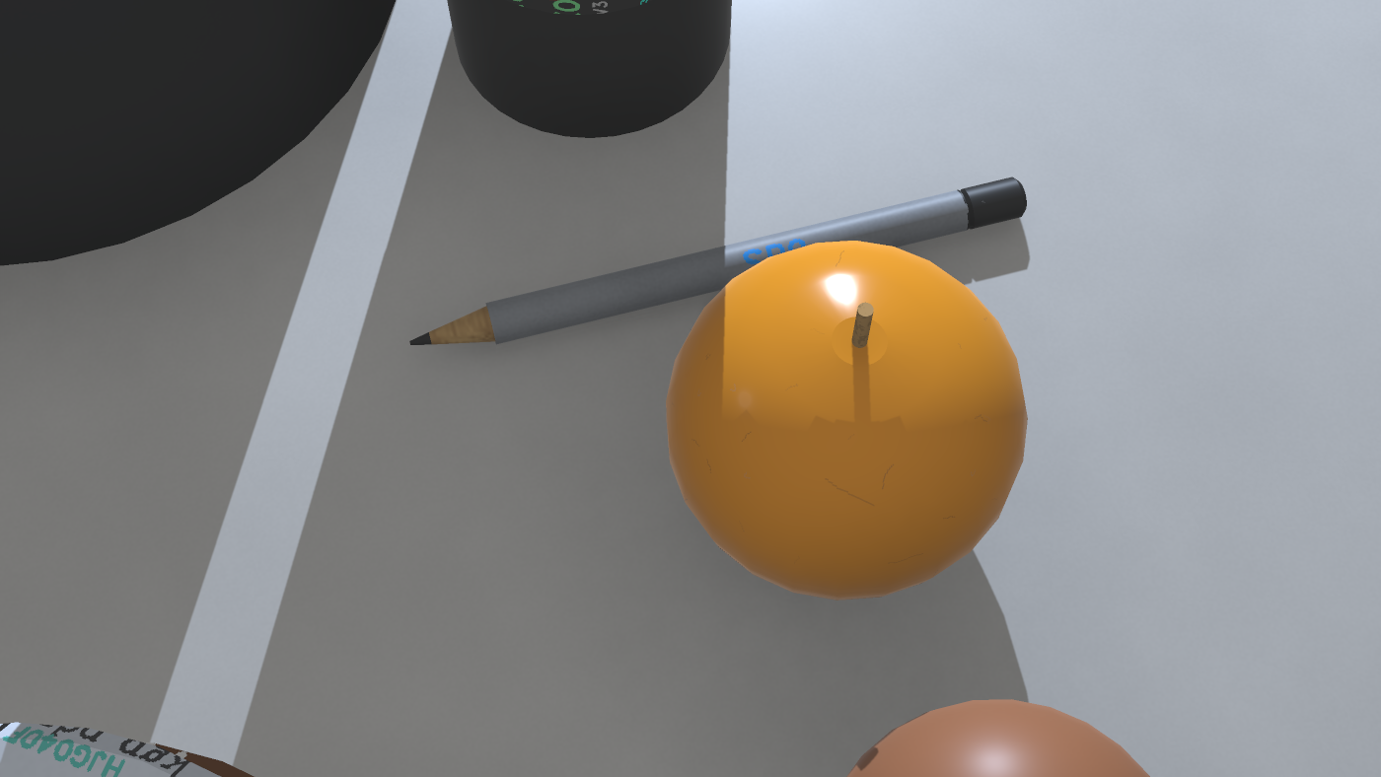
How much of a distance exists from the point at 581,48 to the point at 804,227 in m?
0.056

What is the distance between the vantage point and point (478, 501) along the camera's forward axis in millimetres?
320

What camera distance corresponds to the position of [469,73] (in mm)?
361

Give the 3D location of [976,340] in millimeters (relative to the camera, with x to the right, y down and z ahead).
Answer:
(46, -8, 277)

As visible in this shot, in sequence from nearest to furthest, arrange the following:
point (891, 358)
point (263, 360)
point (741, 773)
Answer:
1. point (891, 358)
2. point (741, 773)
3. point (263, 360)

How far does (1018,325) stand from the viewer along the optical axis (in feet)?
1.106

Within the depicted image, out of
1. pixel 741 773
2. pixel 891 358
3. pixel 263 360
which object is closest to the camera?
pixel 891 358

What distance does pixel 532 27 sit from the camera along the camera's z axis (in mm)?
327

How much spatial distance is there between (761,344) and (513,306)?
72 mm

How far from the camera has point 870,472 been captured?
266 millimetres

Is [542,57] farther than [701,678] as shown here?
Yes

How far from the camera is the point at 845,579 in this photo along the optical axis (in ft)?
0.913

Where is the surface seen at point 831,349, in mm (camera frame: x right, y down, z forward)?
(22, -6, 270)

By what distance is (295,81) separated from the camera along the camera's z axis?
0.342 meters

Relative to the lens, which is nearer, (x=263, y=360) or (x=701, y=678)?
(x=701, y=678)

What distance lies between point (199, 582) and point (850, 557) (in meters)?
0.122

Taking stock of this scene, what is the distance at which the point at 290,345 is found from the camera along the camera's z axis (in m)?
0.335

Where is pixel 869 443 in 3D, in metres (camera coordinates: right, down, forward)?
(0.028, 0.009, 0.266)

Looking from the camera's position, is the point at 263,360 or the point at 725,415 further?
the point at 263,360

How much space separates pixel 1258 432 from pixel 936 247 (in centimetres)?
7.2

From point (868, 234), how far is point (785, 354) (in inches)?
2.91

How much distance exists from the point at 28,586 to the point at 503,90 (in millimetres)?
134

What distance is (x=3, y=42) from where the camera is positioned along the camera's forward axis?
285 mm
